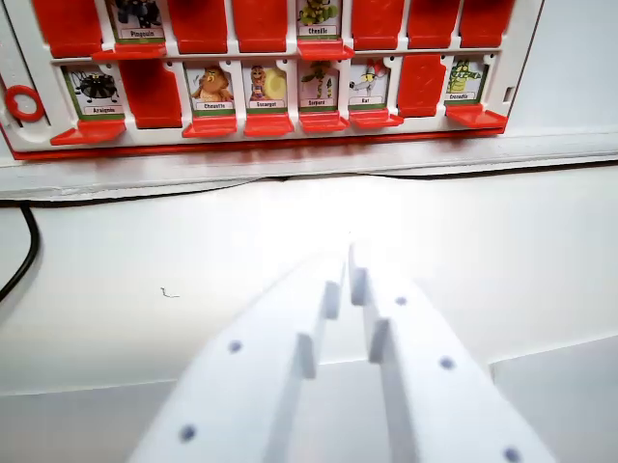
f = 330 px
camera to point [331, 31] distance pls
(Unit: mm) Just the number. 192
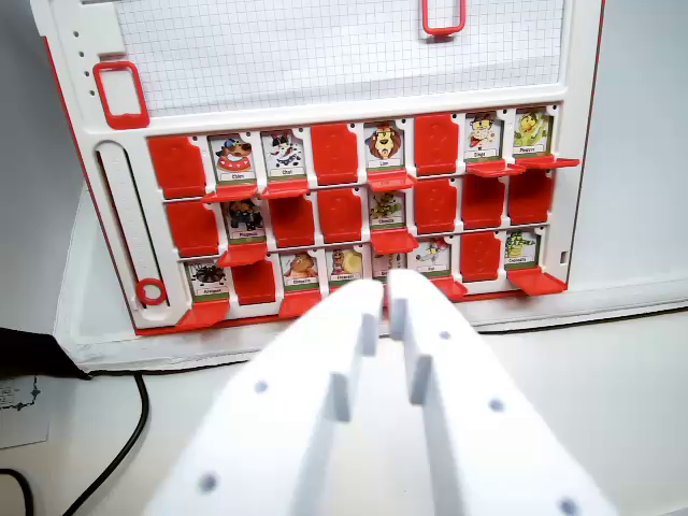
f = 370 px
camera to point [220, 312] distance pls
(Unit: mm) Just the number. 250
